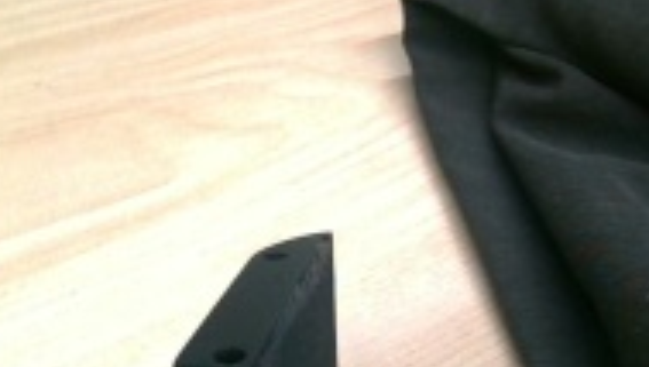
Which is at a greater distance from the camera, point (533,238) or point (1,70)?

point (1,70)

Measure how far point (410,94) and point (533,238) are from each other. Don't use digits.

six centimetres

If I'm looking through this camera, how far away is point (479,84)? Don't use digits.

twenty-one centimetres

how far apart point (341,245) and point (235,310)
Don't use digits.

ten centimetres

